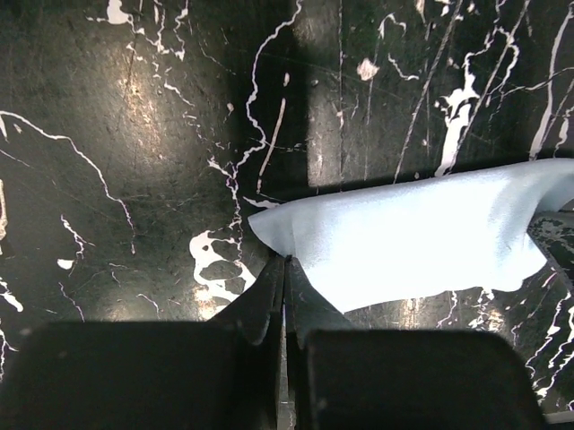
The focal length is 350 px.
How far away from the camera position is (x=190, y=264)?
14.8cm

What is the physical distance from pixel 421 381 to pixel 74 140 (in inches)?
4.91

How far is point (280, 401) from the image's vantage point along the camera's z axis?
0.242 ft

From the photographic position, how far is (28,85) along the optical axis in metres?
0.105

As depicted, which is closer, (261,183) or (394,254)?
(261,183)

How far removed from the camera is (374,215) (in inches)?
5.61

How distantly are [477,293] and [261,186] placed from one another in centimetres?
12.7

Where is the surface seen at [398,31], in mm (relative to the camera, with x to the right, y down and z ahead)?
(34, -58, 108)

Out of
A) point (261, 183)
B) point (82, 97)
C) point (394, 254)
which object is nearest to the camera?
point (82, 97)

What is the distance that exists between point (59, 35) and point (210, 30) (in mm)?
43

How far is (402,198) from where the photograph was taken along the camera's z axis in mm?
139

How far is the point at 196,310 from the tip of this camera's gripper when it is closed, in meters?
0.049

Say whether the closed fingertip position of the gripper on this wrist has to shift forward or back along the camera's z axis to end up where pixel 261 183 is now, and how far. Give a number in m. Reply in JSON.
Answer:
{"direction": "back", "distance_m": 0.018}

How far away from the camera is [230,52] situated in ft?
0.348

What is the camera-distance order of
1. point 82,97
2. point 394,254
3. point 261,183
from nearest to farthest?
point 82,97 → point 261,183 → point 394,254

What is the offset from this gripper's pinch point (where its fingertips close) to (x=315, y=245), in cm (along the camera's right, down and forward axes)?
(1.3, -0.8, -0.1)

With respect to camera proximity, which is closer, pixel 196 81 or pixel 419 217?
pixel 196 81

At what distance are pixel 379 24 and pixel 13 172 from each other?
0.130m

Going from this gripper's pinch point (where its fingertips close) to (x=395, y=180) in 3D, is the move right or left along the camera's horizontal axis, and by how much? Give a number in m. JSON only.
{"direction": "right", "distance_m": 0.044}

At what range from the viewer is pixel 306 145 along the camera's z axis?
12.5 centimetres

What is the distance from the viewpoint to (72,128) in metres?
0.113

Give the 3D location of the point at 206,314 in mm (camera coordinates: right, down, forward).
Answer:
(-38, 46, 165)

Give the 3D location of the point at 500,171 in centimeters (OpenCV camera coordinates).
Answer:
(8.4, -1.9, 13.8)

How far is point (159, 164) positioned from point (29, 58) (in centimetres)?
4.6

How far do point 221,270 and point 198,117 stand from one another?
2.62 inches

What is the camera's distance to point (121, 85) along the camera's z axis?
108 mm

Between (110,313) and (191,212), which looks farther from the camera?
(110,313)
